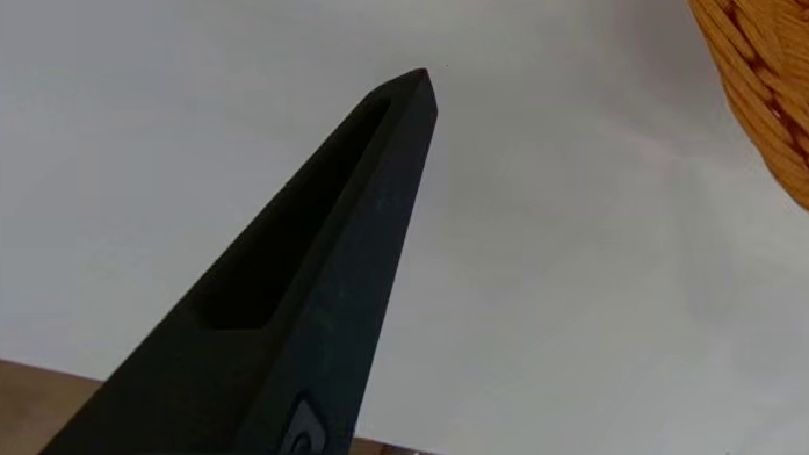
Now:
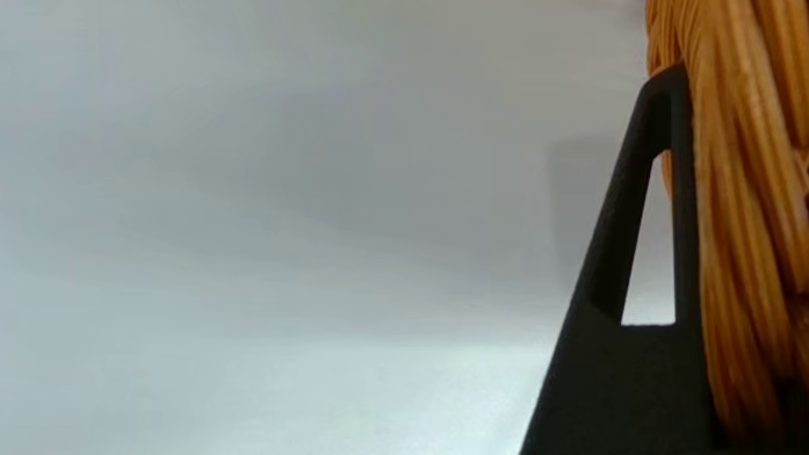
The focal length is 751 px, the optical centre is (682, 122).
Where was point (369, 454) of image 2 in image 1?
[694, 349]
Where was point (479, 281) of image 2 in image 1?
[789, 223]
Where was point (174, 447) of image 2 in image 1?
[593, 300]
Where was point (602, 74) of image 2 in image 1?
out of view
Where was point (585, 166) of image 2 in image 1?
out of view
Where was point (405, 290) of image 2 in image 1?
[745, 217]
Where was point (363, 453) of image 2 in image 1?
[691, 346]
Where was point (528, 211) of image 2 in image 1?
out of view
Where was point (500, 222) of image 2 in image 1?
out of view
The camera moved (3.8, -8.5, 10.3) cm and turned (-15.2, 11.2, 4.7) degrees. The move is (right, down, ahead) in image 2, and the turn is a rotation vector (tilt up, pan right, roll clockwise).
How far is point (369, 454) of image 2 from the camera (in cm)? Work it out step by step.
Same point in image 1: (694, 349)
Lens distortion: small
With the camera's turn undone = (694, 349) rotated by (15.2, -11.2, -4.7) degrees = (558, 149)
Shift in y = 149 - 454 = -305 px
Pixels from centre = 149 - 122 = 27 px
Depth = (focal length * move down - pixels from centre * move ahead) / shift = (751 * (-8.5) - 27 * 10.3) / (-305) = (-6383.5 - 278.1) / (-305) = -6661.6 / (-305) = 21.8 cm
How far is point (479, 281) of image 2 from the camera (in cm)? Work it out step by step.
Same point in image 1: (789, 223)
Lens distortion: small
With the camera's turn undone = (789, 223) rotated by (15.2, -11.2, -4.7) degrees = (640, 19)
Shift in y = 19 - 281 = -262 px
Pixels from centre = 19 - 122 = -103 px
Depth = (focal length * move down - pixels from centre * move ahead) / shift = (751 * (-8.5) - (-103) * 10.3) / (-262) = (-6383.5 - (-1060.9)) / (-262) = -5322.6 / (-262) = 20.3 cm
